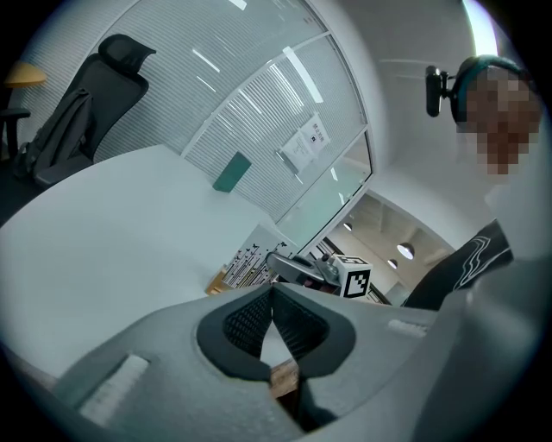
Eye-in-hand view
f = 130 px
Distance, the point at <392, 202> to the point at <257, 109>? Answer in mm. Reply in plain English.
A straight line from the point at <392, 202> to the point at <257, 109> would be 2203 mm long.
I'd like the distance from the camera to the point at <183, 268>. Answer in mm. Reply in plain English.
The estimated depth of the point at <183, 268> from the camera is 218 mm.
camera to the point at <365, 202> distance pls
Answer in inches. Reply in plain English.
Measured from the camera, the point at <365, 202> is 165.5 in away.
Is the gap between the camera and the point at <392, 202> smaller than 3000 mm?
yes
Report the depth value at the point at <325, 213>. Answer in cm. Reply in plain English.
Relative to the camera, the point at <325, 213> sits at a depth of 193.4 cm.
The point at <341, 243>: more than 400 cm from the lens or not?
yes
